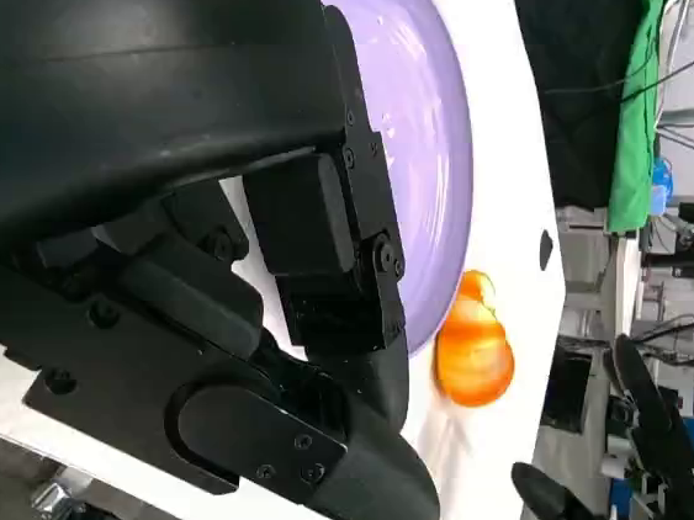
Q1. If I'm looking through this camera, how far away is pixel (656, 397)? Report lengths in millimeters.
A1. The camera is 284 millimeters from pixel (656, 397).

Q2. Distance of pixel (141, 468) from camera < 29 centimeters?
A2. yes

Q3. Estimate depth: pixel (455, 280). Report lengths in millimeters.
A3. Depth: 320 millimeters.

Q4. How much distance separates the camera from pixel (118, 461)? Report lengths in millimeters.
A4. It's about 162 millimeters away.

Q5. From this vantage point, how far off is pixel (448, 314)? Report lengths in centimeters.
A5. Maybe 32.1 centimeters.

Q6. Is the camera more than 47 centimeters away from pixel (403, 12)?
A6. no

